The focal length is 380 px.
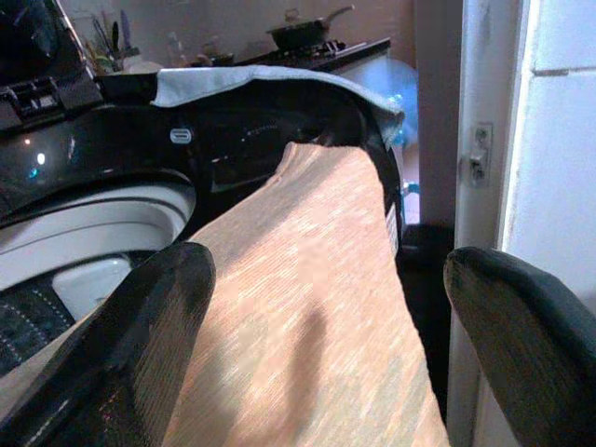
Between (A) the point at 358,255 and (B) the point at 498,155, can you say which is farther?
(B) the point at 498,155

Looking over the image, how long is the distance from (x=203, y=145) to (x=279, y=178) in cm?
14.6

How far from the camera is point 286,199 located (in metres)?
0.223

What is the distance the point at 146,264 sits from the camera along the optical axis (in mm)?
86

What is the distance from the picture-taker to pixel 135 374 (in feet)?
0.200

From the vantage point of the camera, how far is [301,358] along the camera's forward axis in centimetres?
18.8

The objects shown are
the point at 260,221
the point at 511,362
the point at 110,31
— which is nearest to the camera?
the point at 511,362

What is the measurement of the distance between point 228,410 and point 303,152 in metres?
0.188

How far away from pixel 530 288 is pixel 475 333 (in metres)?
0.026

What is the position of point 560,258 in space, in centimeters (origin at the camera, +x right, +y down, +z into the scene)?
(24.6, 3.1, 35.9)

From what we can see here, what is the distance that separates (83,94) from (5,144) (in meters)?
0.105

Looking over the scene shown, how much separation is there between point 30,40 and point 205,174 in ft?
0.872

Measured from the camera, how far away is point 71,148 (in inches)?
18.48

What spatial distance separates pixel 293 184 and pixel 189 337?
0.167 metres

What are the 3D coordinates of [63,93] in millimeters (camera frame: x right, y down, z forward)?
(-289, -160, 455)

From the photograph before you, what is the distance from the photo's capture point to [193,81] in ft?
1.244

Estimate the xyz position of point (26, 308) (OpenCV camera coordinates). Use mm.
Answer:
(-415, 125, 567)

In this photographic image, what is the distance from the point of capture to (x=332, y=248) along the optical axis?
0.716 ft

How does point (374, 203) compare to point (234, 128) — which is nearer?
point (374, 203)

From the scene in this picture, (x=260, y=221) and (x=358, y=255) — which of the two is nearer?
(x=260, y=221)

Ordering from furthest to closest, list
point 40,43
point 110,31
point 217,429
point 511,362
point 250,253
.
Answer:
point 110,31 → point 40,43 → point 250,253 → point 217,429 → point 511,362

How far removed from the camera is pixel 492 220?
36.9 cm

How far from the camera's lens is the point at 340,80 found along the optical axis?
29.4 centimetres
